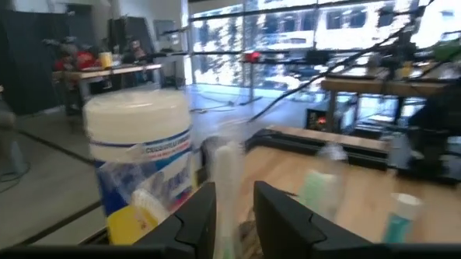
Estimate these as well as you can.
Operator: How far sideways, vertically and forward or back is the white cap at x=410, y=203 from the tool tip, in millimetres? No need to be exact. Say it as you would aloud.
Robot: two hundred four millimetres right / one hundred one millimetres down / one hundred thirty-eight millimetres forward
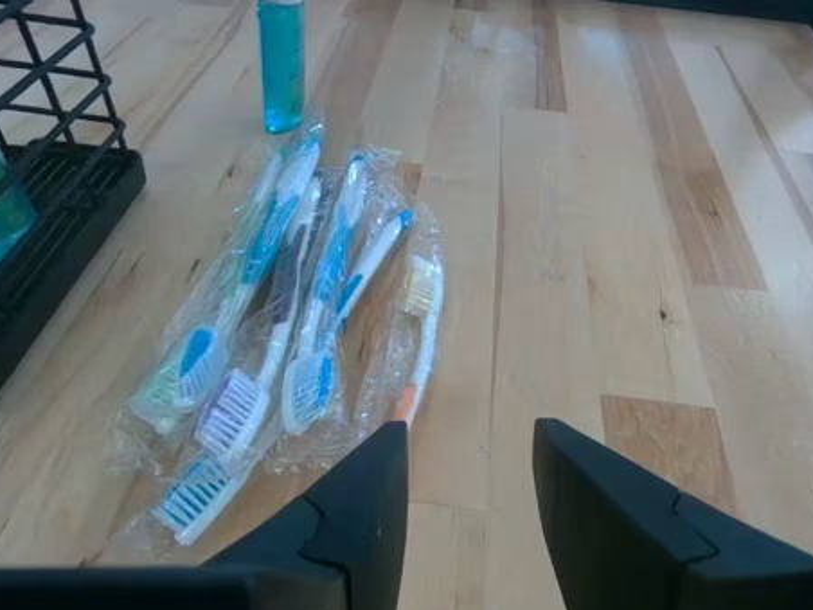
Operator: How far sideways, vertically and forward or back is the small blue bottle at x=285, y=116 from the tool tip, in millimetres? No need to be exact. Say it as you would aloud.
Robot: ninety-one millimetres left / fifty-seven millimetres up / two hundred sixty-two millimetres forward
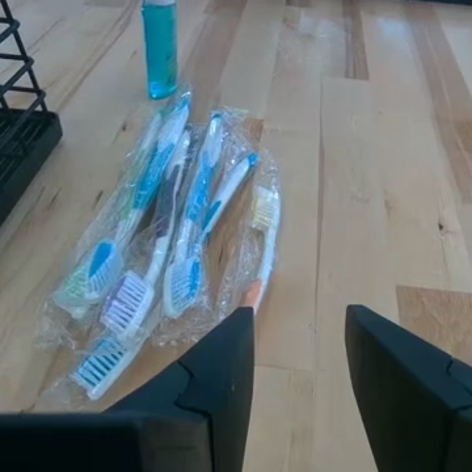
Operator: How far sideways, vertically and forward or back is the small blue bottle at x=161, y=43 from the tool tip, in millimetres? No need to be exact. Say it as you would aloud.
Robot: eighty-seven millimetres left / eighty-five millimetres up / two hundred forty-six millimetres forward
